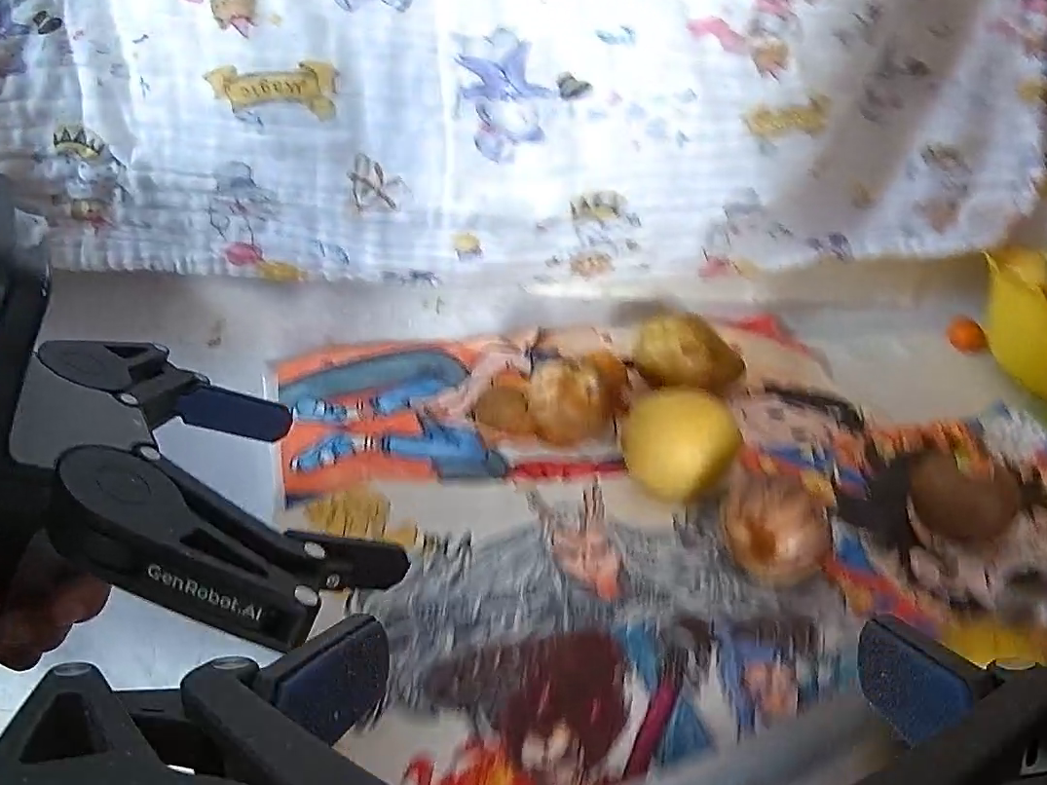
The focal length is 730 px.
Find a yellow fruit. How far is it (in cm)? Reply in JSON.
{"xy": [682, 439], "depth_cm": 36.4}
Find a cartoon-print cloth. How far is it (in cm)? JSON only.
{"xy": [373, 26], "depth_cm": 32.1}
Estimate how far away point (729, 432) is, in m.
0.370
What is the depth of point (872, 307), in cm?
61.4
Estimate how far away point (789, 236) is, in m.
0.515
